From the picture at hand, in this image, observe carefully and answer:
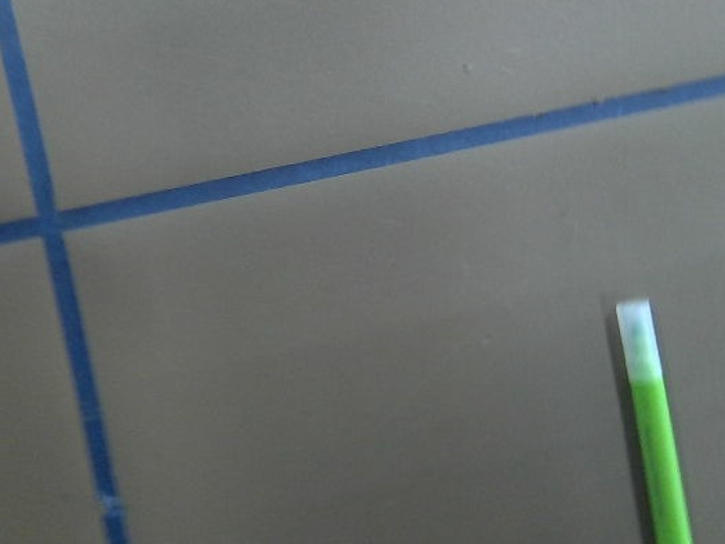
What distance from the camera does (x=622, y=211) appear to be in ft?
1.033

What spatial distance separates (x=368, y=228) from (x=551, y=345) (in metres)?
0.107

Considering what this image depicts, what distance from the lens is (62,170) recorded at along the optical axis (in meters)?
0.301

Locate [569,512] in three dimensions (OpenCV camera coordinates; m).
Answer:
(0.103, 0.119, 0.320)

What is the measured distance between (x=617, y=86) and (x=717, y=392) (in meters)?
0.162

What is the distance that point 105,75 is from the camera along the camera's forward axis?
0.985 ft

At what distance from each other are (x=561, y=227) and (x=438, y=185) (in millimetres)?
64

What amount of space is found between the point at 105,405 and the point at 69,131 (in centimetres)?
12.9

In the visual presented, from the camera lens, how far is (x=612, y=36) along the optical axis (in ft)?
1.020

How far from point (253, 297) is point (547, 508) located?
0.584ft

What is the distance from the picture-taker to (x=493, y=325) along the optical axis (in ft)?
1.031

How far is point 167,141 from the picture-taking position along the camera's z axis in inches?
11.93

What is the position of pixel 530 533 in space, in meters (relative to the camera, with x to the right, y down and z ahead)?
(0.083, 0.129, 0.320)

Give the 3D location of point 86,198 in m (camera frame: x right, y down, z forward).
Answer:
(-0.129, -0.035, 0.302)

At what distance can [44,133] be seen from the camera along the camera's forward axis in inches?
11.82

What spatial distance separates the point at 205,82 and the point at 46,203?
3.67 inches

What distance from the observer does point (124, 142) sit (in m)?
0.302

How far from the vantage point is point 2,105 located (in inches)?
11.76
